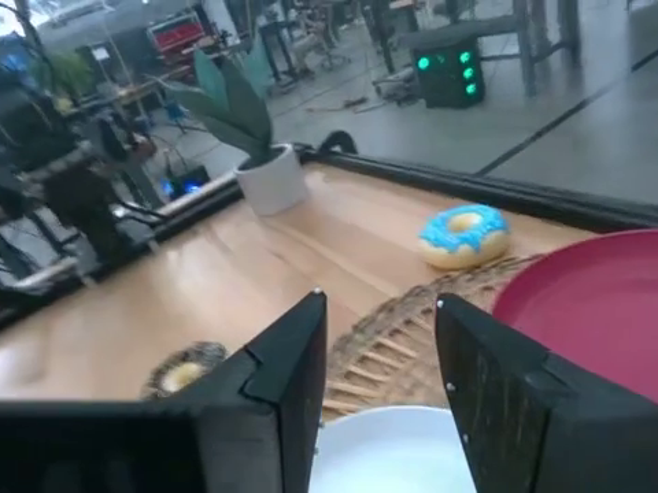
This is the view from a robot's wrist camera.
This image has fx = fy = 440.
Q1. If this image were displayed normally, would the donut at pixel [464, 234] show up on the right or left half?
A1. Right

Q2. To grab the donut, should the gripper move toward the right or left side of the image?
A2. Right

